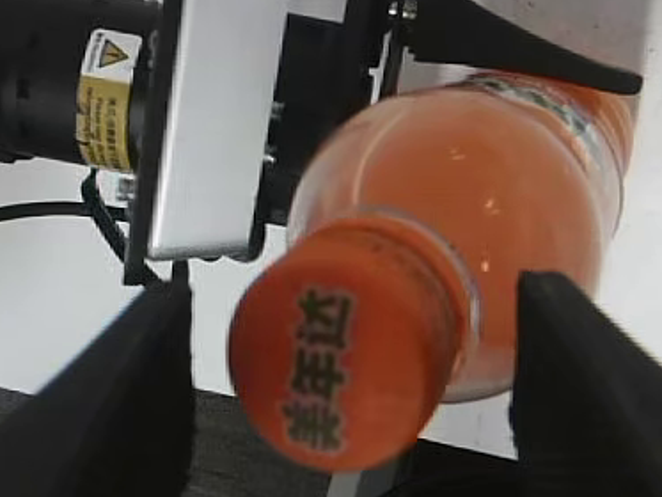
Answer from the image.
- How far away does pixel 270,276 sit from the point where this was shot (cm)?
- approx. 11.4 cm
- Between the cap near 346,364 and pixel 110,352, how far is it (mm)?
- approx. 30 mm
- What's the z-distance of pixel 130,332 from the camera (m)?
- approx. 0.102 m
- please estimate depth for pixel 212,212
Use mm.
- approx. 191 mm
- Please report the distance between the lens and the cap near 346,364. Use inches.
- approx. 4.4 in
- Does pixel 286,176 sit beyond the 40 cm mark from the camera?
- nope
